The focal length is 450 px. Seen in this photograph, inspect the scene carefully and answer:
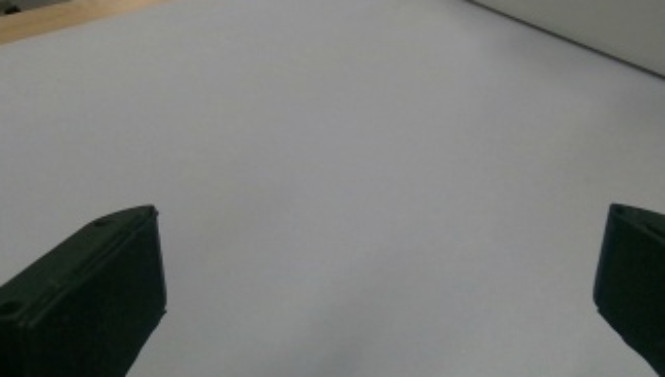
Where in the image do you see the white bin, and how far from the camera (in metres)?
[614,9], 0.347 metres

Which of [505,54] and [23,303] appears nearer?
[23,303]

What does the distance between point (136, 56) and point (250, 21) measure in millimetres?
98

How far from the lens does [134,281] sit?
0.080m

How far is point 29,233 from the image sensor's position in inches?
7.88

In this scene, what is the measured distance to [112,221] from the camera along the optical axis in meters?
0.083

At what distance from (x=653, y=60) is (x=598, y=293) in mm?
343

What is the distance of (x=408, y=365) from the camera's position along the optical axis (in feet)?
0.555

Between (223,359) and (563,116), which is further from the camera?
(563,116)

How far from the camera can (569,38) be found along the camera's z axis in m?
0.382

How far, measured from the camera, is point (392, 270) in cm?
20.0

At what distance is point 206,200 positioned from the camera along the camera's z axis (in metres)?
0.223

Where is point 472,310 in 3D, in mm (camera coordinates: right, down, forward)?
(59, 52, 189)

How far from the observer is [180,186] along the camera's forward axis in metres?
0.228

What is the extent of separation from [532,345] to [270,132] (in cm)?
17.5

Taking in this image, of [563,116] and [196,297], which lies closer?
[196,297]

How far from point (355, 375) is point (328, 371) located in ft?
0.033

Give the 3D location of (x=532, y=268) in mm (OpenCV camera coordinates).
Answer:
(93, 37, 207)
